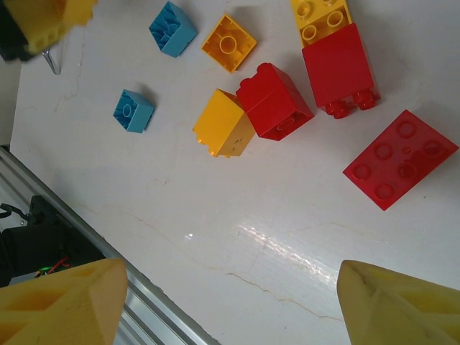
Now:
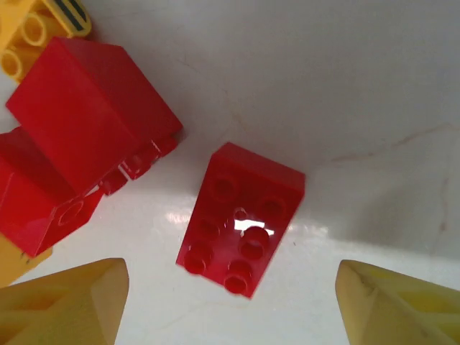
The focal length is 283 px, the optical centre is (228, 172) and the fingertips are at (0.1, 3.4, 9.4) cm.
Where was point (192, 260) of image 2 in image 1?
[355, 173]
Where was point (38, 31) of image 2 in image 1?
[337, 20]
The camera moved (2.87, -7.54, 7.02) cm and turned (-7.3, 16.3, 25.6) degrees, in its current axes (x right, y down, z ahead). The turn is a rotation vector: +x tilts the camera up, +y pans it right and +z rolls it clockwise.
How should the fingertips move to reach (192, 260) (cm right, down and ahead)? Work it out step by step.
Match in image 1: (355, 173)
Lens distortion: small
Corrected for the turn = (355, 173) rotated by (7.3, -16.3, -25.6) degrees = (252, 104)
Disparity in y = 104 − 260 = -156 px
Pixels from centre = 104 − 172 = -68 px
Depth = (focal length × move down − pixels from centre × move ahead) / disparity = (283 × (-7.54) − (-68) × 7.02) / (-156) = (-2133.82 − (-477.36)) / (-156) = -1656.46 / (-156) = 10.6 cm
Right of the camera = (x − centre x) × depth / focal length = (192 − 228) × 10.6 / 283 = -1.3 cm
Down from the camera = (y − centre y) × depth / focal length = (260 − 172) × 10.6 / 283 = 3.3 cm
Offset = (right, down, depth) − fingertips = (-1.3, 3.3, 10.6) − (0.1, 3.4, 9.4) = (-1.4, -0.1, 1.2) cm
Between the fingers? maybe
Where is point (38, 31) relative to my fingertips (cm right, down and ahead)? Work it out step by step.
Match in image 1: (337, 20)
Lens distortion: small
Corrected for the turn = (337, 20) rotated by (7.3, -16.3, -25.6) degrees = (173, -40)
Disparity in x = 173 − 38 = 135 px
Pixels from centre = 173 − 228 = -55 px
Depth = (focal length × move right − pixels from centre × move ahead) / disparity = (283 × 2.87 − (-55) × 7.02) / 135 = (812.21 − (-386.1)) / 135 = 1198.31 / 135 = 8.9 cm
Right of the camera = (x − centre x) × depth / focal length = (38 − 228) × 8.9 / 283 = -6.0 cm
Down from the camera = (y − centre y) × depth / focal length = (31 − 172) × 8.9 / 283 = -4.4 cm
Offset = (right, down, depth) − fingertips = (-6.0, -4.4, 8.9) − (0.1, 3.4, 9.4) = (-6.1, -7.8, -0.5) cm
Between the fingers? no
